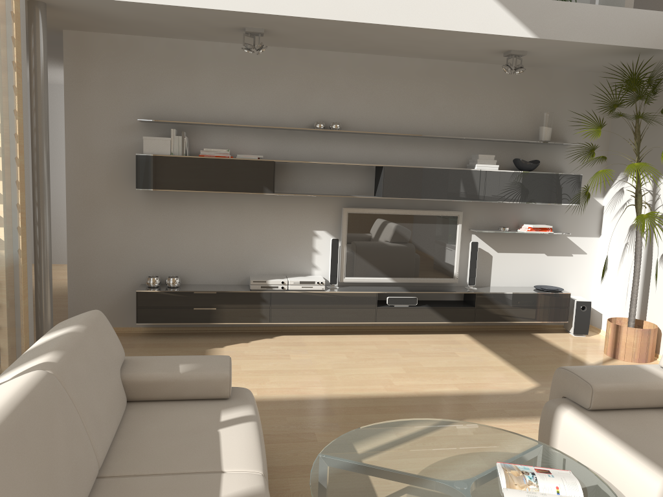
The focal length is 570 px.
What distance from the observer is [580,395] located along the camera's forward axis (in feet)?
9.73

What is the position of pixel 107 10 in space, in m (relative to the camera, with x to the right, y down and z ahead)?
(-1.67, -1.78, 4.28)

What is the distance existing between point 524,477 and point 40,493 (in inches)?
67.9

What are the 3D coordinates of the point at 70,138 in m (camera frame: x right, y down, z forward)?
(-2.32, -0.98, 5.11)

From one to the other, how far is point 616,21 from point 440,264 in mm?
2593

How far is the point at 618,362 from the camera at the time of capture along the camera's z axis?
5128mm

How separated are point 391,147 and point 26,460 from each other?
14.9 ft

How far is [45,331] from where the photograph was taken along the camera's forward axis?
14.5 ft

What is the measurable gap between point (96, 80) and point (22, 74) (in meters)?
1.22

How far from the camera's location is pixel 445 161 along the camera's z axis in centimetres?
573

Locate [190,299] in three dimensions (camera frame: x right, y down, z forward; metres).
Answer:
(-1.27, 0.46, 5.19)

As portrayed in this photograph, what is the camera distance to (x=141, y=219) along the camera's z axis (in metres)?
5.30

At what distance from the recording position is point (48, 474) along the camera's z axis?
1695 mm

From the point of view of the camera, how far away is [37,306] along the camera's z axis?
4.39 m

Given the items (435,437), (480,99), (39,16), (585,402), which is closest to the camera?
(435,437)

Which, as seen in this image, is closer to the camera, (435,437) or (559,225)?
(435,437)

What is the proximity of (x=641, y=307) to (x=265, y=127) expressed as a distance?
395 cm

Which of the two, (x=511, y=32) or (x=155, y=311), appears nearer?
(x=511, y=32)

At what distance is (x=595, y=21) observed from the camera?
4645 mm

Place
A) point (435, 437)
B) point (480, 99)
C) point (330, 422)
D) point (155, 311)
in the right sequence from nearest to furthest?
point (435, 437) < point (330, 422) < point (155, 311) < point (480, 99)

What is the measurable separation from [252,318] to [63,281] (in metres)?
3.59

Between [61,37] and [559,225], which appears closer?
[61,37]

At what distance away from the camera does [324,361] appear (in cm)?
481
